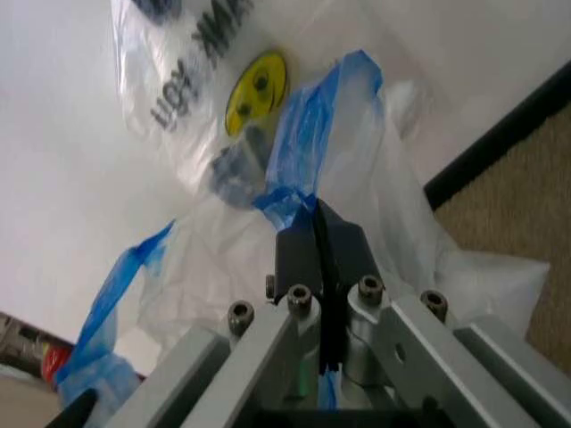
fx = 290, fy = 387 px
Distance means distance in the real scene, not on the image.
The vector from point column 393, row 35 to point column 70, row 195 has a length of 58.3 centimeters.
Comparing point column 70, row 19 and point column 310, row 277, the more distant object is point column 70, row 19.
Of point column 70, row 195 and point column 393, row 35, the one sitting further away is point column 70, row 195.
